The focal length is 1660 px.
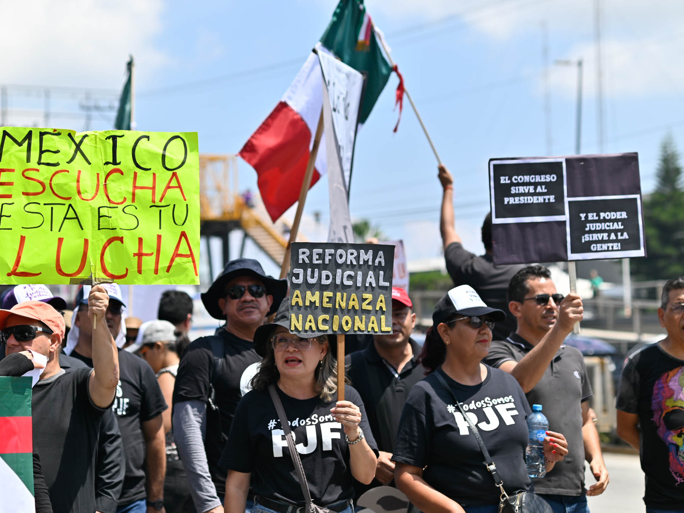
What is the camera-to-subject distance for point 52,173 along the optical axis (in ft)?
28.2

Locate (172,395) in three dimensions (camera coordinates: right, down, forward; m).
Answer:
(-1.05, 0.86, 10.34)

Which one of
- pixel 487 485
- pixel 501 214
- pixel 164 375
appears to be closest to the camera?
pixel 487 485

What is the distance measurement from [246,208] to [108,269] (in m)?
57.8

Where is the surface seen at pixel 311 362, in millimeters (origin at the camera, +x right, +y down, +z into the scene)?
(-150, 520, 8163)

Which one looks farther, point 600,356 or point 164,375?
point 600,356

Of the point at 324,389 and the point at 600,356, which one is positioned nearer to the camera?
the point at 324,389

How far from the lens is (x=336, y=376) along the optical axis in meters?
8.34

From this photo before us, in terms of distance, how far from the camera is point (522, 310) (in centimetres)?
1013

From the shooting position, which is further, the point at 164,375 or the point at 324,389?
the point at 164,375

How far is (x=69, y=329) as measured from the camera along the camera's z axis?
1279cm

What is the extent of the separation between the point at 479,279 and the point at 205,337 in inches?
92.4

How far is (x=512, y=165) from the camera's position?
988 cm

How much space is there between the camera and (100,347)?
25.7 feet

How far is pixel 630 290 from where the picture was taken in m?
72.8

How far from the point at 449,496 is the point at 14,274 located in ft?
7.91

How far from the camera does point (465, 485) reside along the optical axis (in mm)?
8003

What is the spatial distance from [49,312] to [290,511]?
5.53ft

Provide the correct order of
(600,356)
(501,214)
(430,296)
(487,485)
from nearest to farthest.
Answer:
(487,485) < (501,214) < (600,356) < (430,296)

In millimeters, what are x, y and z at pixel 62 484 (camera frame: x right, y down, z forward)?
(-1355, 1106, 8072)

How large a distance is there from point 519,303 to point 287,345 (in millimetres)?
2444

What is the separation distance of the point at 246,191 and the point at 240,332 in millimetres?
56257

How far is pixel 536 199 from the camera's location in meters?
9.88
